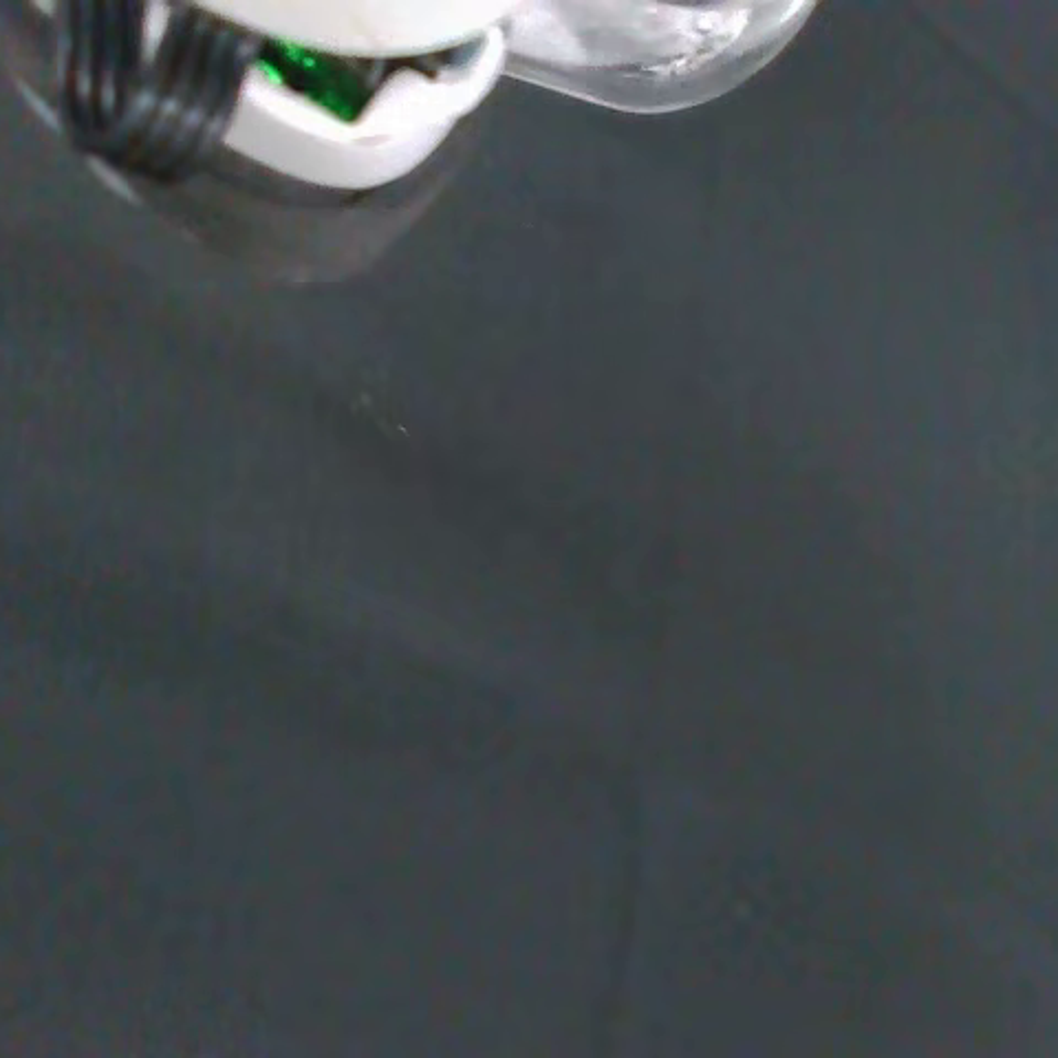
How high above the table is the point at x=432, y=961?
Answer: 0.0cm
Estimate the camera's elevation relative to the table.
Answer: 28.4cm
